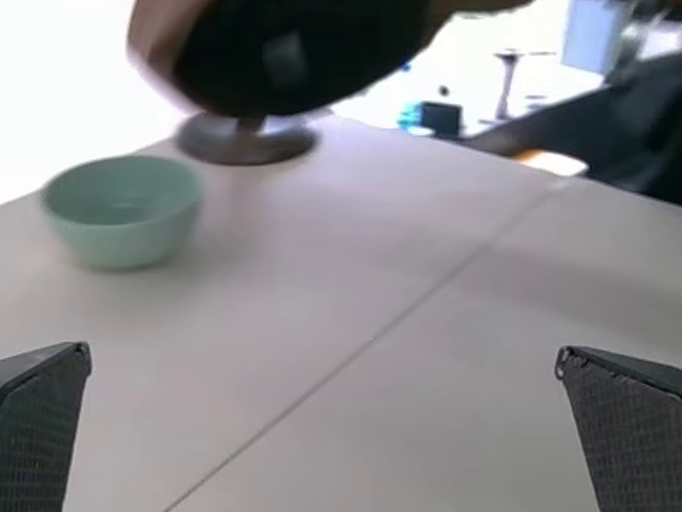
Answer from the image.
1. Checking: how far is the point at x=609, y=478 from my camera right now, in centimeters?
9.3 cm or so.
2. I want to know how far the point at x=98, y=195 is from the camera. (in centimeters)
60.7 cm from the camera.
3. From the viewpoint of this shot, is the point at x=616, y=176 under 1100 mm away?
yes
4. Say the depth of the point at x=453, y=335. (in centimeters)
49.5 cm from the camera.
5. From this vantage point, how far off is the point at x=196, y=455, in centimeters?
Approximately 38.1 cm.
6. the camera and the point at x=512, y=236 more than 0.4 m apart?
yes
